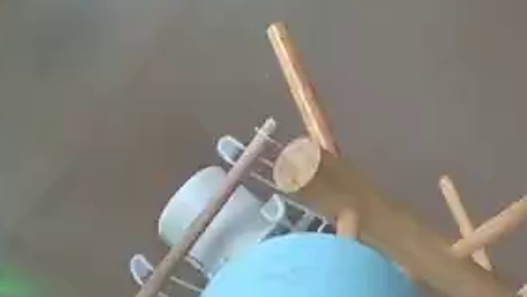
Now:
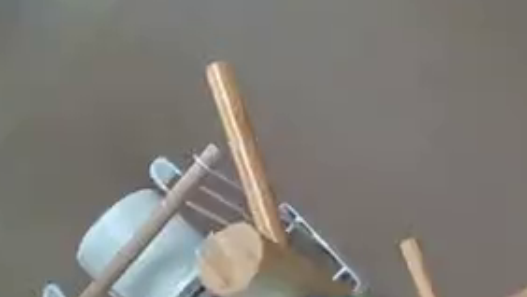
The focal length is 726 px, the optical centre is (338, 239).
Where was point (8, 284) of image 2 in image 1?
[92, 274]
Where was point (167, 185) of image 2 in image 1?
[232, 159]
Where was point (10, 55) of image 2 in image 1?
[79, 70]
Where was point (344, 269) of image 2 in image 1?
hidden
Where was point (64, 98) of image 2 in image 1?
[131, 103]
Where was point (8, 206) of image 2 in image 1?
[87, 205]
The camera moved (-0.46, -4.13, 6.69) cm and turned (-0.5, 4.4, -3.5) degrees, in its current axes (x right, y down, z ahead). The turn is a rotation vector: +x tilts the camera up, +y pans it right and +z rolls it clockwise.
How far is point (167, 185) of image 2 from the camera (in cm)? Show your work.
Match in image 1: (232, 159)
Lens distortion: small
With the camera's turn undone = (232, 159) rotated by (0.5, -4.4, 3.5) degrees = (180, 143)
Shift in y = 143 - 185 = -42 px
Pixels from centre = 143 - 239 = -96 px
Depth = (focal length * move down - pixels from centre * move ahead) / shift = (726 * (-4.13) - (-96) * 6.69) / (-42) = (-2998.38 - (-642.24)) / (-42) = -2356.14 / (-42) = 56.1 cm
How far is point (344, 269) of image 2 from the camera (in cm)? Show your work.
Match in image 1: hidden, so can't triangulate
Depth ~ 63.1 cm
